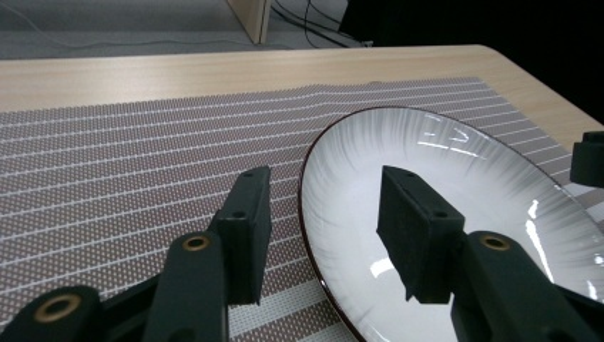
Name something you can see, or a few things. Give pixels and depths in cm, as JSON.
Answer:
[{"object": "plate", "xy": [456, 177], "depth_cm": 22.1}, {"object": "mat", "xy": [128, 164], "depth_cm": 17.7}]

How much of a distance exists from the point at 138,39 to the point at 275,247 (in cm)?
154.5

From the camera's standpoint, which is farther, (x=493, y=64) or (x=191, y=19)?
(x=191, y=19)

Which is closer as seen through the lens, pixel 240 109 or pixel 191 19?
pixel 240 109

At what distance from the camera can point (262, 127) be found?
22.2 cm

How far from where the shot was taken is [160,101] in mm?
216

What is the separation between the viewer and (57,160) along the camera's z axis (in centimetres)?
16.8

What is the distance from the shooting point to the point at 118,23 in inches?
55.84

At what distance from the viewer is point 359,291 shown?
0.156 m

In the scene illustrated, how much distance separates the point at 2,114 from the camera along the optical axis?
179 millimetres

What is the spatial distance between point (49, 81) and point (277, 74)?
6.43 inches

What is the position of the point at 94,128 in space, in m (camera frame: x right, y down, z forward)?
(-0.127, -0.026, 0.188)

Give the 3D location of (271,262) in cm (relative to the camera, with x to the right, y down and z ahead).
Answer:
(-1.6, 4.7, 15.8)

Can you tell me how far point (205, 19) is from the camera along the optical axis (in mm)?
1634

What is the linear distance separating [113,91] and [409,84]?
26.1 cm

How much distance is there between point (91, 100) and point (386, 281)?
0.215 m

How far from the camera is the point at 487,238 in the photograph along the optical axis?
67 millimetres

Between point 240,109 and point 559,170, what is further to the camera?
point 559,170
